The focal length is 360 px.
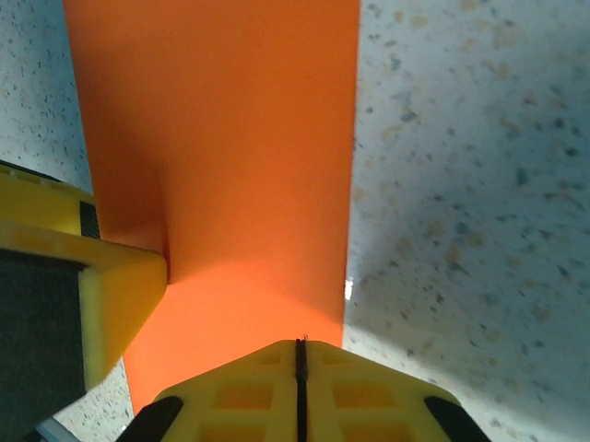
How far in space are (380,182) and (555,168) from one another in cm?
3.5

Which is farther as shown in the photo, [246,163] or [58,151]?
[58,151]

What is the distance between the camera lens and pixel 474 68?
7.1 centimetres

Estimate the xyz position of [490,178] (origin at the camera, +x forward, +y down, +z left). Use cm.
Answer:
(7.5, -1.0, -4.1)

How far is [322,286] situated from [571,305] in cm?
5.8

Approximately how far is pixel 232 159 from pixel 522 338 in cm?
8.8

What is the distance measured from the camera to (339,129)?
0.09m

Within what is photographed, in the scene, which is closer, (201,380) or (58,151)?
(201,380)

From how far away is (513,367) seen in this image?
8.3 centimetres

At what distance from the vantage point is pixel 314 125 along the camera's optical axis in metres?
0.09

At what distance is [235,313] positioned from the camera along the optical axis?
125 mm

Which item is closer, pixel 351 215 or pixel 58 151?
pixel 351 215

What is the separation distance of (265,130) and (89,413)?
24.4cm

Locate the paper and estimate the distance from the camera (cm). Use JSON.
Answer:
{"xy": [230, 138], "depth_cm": 10.7}

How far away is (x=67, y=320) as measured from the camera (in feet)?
0.27

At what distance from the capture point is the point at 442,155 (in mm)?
79

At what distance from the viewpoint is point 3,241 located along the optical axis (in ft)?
0.26

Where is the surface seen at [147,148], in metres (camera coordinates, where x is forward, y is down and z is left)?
(0.124, -0.026, 0.051)
